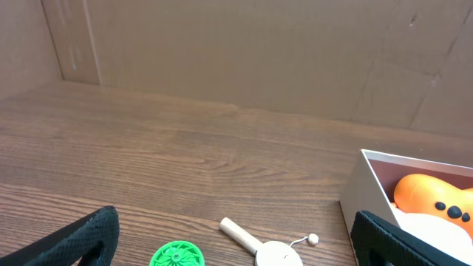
[request] How far is the fingertip position from the orange toy? Round it. Say it as you would aloud.
[reply] Thirty centimetres.
[request] So is the green disc left of the fingers, or right of them?
[reply] Left.
[request] Still short of the green disc after the jaws advance 10 centimetres straight ahead? True or false?
[reply] False.
